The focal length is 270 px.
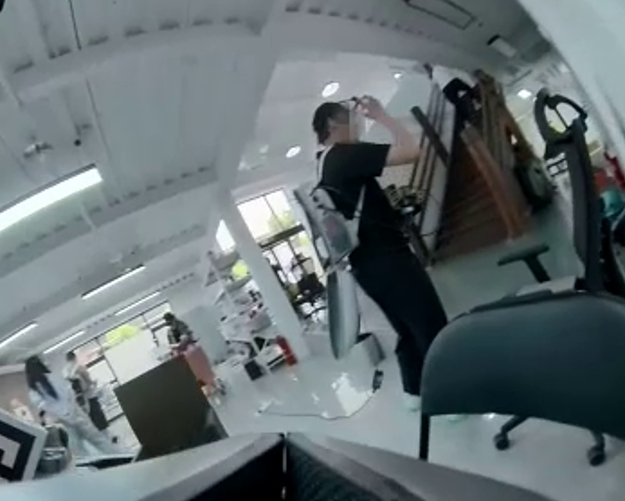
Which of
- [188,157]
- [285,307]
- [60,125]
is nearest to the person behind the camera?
[60,125]

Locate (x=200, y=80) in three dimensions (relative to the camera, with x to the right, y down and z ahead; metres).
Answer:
(-0.899, -1.475, 2.073)

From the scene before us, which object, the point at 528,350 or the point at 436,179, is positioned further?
the point at 436,179

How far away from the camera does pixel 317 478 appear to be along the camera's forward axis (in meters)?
0.07

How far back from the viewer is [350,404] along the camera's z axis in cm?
176.6

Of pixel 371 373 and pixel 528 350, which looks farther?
pixel 371 373

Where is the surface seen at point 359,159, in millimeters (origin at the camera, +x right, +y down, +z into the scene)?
(196, -381, 1139)

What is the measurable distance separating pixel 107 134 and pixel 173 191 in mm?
1295

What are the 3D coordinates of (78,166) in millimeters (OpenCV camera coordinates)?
(-2064, -849, 1956)

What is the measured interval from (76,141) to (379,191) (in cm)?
232.6

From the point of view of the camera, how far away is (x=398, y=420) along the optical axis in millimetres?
1341

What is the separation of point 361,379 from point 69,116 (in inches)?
120.95

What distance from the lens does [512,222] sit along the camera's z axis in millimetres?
2671

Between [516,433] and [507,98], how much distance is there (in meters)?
5.02

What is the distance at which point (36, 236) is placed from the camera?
7.344ft

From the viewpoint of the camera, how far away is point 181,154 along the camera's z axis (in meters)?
2.83

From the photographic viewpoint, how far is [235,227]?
364.6 cm

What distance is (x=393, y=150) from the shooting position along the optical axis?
1155 millimetres

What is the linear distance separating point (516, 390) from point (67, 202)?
347.8 cm

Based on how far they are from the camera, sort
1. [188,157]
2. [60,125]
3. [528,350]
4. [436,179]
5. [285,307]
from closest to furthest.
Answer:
[528,350], [60,125], [188,157], [285,307], [436,179]

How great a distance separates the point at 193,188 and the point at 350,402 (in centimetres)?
303.6

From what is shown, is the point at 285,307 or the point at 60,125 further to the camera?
the point at 285,307

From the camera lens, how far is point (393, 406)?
150.0 centimetres
